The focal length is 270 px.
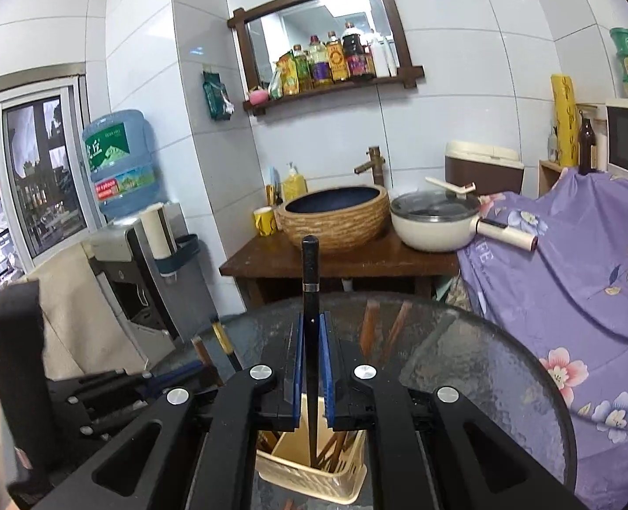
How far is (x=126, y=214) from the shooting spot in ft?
2.620

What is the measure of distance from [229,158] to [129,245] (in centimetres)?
51.4

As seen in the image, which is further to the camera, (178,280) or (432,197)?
(178,280)

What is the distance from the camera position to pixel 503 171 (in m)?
0.690

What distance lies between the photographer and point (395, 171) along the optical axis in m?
1.040

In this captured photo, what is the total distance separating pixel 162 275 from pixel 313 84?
910 millimetres

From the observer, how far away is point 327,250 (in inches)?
32.69

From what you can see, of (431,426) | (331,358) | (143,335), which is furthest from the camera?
(143,335)

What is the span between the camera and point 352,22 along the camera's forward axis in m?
0.791

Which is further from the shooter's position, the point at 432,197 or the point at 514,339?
the point at 432,197

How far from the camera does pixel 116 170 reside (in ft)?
2.309

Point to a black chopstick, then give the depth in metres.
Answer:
(311, 282), 0.111 metres

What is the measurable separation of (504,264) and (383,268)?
0.345m

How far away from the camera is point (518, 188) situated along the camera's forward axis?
2.316ft

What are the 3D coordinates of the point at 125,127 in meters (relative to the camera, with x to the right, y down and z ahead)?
(-0.647, -0.434, 0.682)

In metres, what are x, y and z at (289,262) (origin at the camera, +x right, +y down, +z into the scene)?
(-0.078, 0.025, 0.866)

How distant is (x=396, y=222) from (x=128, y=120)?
958 mm

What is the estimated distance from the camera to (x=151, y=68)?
70.4 cm

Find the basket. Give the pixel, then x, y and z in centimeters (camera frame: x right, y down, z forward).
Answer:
[310, 479], at (-0.2, 20.2, 17.9)
